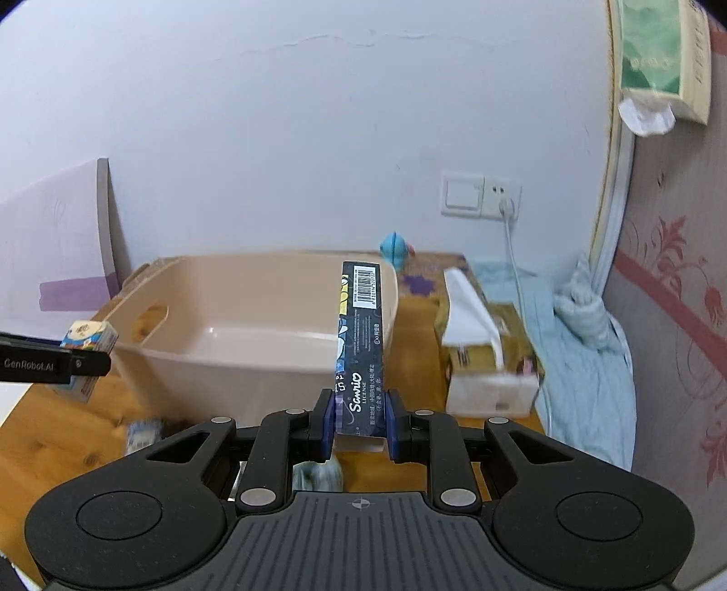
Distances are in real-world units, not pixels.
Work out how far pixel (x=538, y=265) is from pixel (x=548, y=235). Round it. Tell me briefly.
Looks like 8 cm.

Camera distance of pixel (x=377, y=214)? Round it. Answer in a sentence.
Pixel (x=377, y=214) sits about 67 cm away.

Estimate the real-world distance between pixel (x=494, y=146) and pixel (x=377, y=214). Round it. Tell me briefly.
Straight line: 28 cm.

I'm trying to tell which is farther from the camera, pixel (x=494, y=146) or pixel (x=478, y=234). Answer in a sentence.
Pixel (x=478, y=234) is deeper.

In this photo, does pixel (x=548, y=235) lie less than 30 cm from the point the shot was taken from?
no

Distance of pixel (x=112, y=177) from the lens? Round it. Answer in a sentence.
I'd estimate 61 cm.

